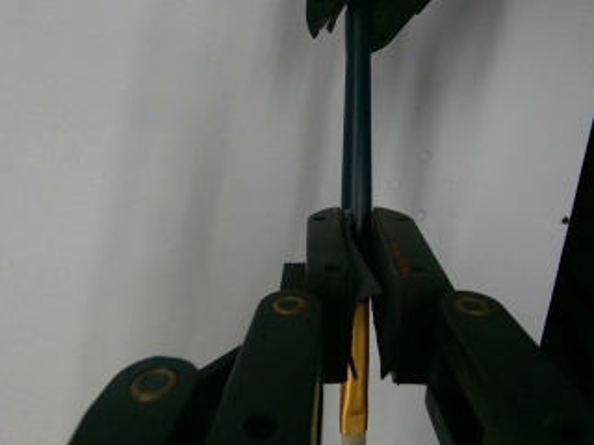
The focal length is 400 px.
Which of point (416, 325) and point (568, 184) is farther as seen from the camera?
point (568, 184)

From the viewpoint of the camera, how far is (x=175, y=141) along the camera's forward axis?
16.3 centimetres

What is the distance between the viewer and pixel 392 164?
0.154 meters

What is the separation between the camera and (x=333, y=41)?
0.501 feet

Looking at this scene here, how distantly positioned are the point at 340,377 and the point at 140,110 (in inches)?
5.30

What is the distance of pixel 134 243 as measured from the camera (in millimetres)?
168

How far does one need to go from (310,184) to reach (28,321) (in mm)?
134

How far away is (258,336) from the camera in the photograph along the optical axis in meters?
0.062

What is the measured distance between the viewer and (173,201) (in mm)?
165

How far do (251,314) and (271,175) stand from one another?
57 millimetres

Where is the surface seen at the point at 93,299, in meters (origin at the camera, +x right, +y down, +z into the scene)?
(-0.085, 0.032, 0.172)

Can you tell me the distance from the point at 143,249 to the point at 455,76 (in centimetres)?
14.0

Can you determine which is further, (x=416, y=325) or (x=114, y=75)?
(x=114, y=75)

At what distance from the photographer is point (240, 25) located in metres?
0.156

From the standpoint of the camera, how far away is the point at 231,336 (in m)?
0.166

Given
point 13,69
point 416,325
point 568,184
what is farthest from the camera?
point 13,69

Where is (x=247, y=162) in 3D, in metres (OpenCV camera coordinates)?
(-0.019, -0.024, 0.160)

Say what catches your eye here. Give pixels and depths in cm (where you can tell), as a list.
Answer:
- handle [355, 121]: 9.1 cm
- gold ferrule [351, 390]
